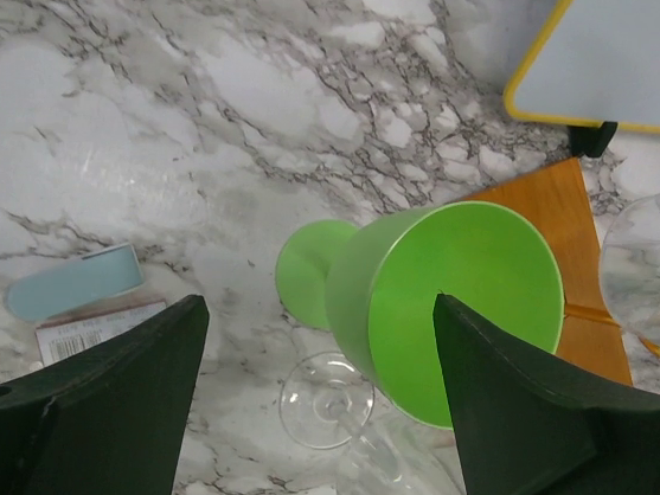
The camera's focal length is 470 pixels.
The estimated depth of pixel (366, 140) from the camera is 327 mm.
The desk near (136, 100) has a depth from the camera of 279 mm.
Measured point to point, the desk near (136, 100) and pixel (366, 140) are 150 mm apart.
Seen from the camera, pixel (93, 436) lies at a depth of 82 mm.
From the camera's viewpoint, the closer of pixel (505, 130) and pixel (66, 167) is pixel (66, 167).
